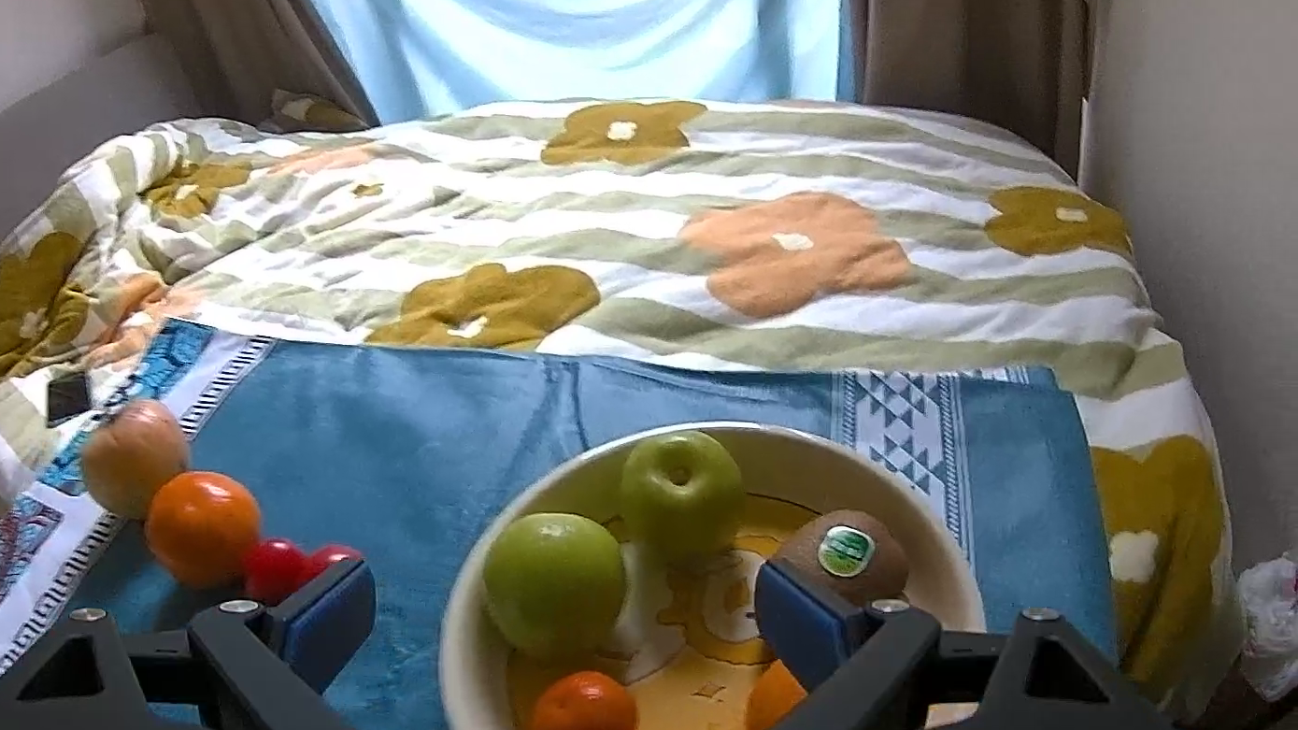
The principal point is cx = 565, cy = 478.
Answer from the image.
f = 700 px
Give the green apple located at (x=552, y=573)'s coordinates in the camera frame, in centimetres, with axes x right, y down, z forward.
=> [-0.3, 6.0, 24.8]
